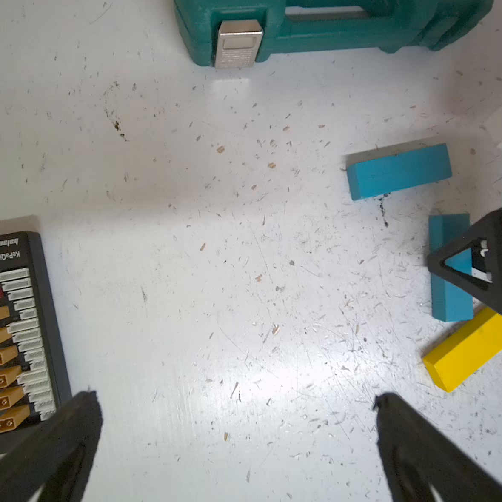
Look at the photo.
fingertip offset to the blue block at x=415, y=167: Right: 16 centimeters, up: 3 centimeters and forward: 19 centimeters
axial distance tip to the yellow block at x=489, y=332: 14 centimeters
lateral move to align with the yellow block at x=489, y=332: Right: 24 centimeters
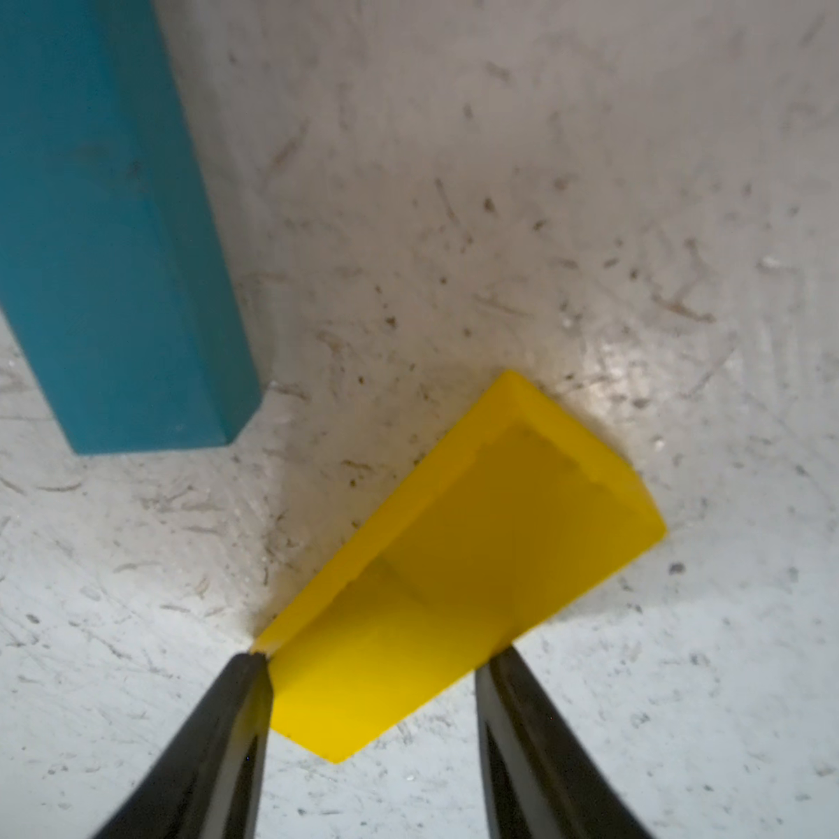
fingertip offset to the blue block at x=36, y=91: Left: 4 centimeters, up: 9 centimeters and forward: 0 centimeters
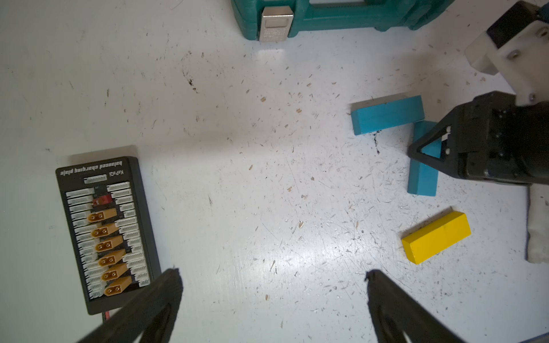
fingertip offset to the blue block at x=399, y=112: Right: 16 centimeters, up: 4 centimeters and forward: 18 centimeters
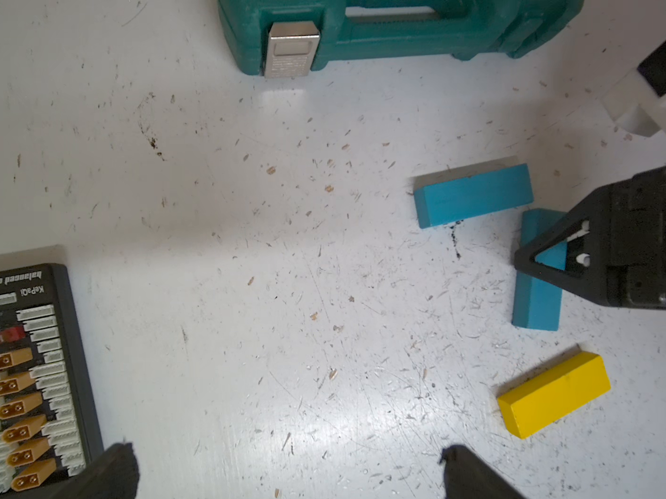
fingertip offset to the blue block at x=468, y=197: Right: 14 centimeters, up: 3 centimeters and forward: 18 centimeters
